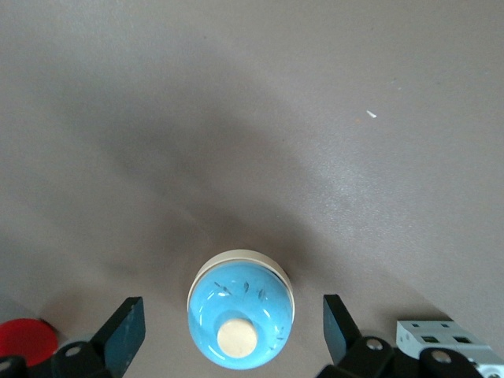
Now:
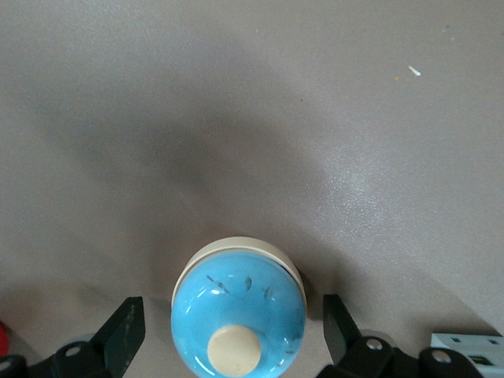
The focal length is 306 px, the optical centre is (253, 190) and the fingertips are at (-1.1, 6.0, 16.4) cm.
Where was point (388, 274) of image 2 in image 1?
[360, 274]
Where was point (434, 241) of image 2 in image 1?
[394, 246]
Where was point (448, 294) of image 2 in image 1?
[408, 289]
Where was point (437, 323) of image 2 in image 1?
[401, 312]
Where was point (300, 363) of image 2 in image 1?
[290, 347]
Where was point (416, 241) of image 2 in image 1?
[381, 247]
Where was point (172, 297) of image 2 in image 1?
[187, 299]
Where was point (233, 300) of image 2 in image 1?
[235, 300]
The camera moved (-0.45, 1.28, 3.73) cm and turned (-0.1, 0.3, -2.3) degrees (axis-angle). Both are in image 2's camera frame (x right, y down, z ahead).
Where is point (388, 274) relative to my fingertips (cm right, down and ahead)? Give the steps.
In image 1: (360, 274)
Lens distortion: small
With the camera's turn undone = (360, 274) rotated by (0.1, -0.3, 2.3) degrees = (355, 277)
Shift in x = 355 - 388 = -33 px
Pixels from centre = 355 - 253 = 102 px
Depth = (focal length × move right - pixels from centre × move ahead) / shift = (306 × (-0.45) - 102 × 3.73) / (-33) = (-137.7 - 380.46) / (-33) = -518.16 / (-33) = 15.7 cm
Right of the camera = (x - centre x) × depth / focal length = (388 - 253) × 15.7 / 306 = 6.9 cm
Down from the camera = (y - centre y) × depth / focal length = (274 - 190) × 15.7 / 306 = 4.3 cm
Offset = (right, down, depth) - fingertips = (6.9, 4.3, 15.7) - (-1.1, 6.0, 16.4) = (8.0, -1.7, -0.7) cm
If I closed now, would that point be between the fingertips? no
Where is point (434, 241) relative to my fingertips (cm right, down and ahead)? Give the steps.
In image 1: (394, 246)
Lens distortion: small
With the camera's turn undone = (394, 246) rotated by (0.1, -0.3, 2.3) degrees = (390, 251)
Shift in x = 390 - 434 = -44 px
Pixels from centre = 390 - 253 = 137 px
Depth = (focal length × move right - pixels from centre × move ahead) / shift = (306 × (-0.45) - 137 × 3.73) / (-44) = (-137.7 - 511.01) / (-44) = -648.71 / (-44) = 14.7 cm
Right of the camera = (x - centre x) × depth / focal length = (434 - 253) × 14.7 / 306 = 8.7 cm
Down from the camera = (y - centre y) × depth / focal length = (241 - 190) × 14.7 / 306 = 2.4 cm
Offset = (right, down, depth) - fingertips = (8.7, 2.4, 14.7) - (-1.1, 6.0, 16.4) = (9.8, -3.6, -1.7) cm
If I closed now, would that point be between the fingertips? no
